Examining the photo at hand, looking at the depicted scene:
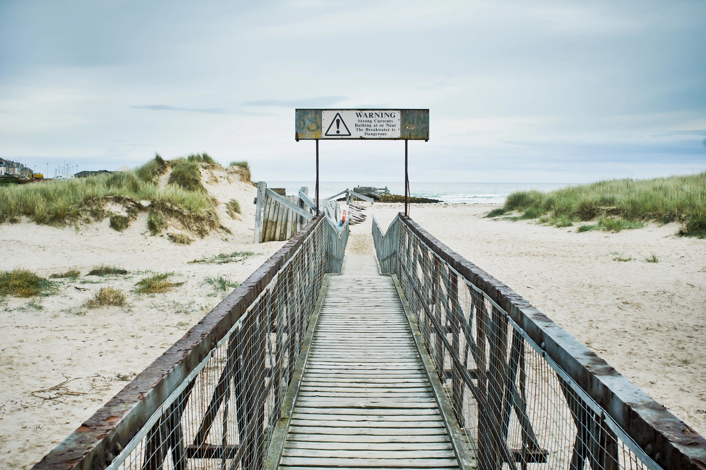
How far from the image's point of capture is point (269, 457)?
289 cm

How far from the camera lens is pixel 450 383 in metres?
3.93

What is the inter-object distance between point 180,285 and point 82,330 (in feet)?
8.23

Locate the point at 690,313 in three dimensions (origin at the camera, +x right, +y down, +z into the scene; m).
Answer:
(5.46, 1.27, 7.36)

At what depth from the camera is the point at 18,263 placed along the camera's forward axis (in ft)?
36.3

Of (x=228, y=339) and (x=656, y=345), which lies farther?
(x=656, y=345)

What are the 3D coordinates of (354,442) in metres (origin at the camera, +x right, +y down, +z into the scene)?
(0.01, 1.42, 3.10)

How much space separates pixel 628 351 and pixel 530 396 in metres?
1.98

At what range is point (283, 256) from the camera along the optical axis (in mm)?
3627

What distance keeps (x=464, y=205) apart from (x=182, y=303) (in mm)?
35726

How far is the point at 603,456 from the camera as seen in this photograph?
5.15 ft

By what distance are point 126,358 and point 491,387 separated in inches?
189

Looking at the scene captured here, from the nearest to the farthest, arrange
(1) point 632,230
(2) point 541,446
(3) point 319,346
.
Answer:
(2) point 541,446, (3) point 319,346, (1) point 632,230

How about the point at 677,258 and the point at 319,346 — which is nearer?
the point at 319,346

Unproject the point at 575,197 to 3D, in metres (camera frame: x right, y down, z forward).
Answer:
(10.57, -1.80, 21.56)

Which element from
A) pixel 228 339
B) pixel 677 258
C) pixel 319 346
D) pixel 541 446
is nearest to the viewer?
pixel 228 339

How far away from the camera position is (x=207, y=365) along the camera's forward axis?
2076 millimetres

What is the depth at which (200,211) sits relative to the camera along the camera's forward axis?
16359 mm

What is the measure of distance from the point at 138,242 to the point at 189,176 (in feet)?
19.7

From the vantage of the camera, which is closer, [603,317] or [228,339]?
[228,339]

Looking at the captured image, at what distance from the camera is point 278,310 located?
3.57 m

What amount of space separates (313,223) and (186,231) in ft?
33.4

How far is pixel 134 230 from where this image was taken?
1457cm
